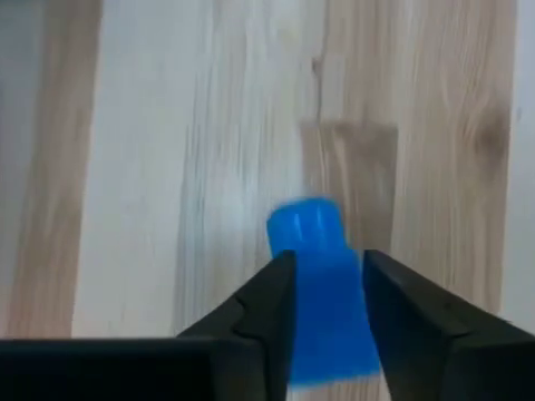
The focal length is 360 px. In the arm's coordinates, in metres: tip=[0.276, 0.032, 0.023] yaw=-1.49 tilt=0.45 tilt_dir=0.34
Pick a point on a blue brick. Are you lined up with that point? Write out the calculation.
Blue brick: pixel (319, 283)
Spot straight below the gripper: (335, 264)
Error right in the image: about -0.005 m
Error up in the image: about -0.006 m
Image right, in the arm's axes = (cos(yaw), sin(yaw)) = (cos(-1.49), sin(-1.49)) = (0.081, -0.997)
Image up, in the arm's axes = (-sin(yaw), cos(yaw)) = (0.997, 0.081)
Move = error right * image right + error up * image up = -0.005 * (0.081, -0.997) + (-0.006) * (0.997, 0.081) = (-0.006, 0.004) m
Target = tip + move = (0.276, 0.032) + (-0.006, 0.004) = (0.270, 0.036) m
Distance to move = sqrt((-0.006)^2 + 0.004^2) = 0.007 m
Lined up (within 0.02 m)? 0.007 < 0.02, so yes
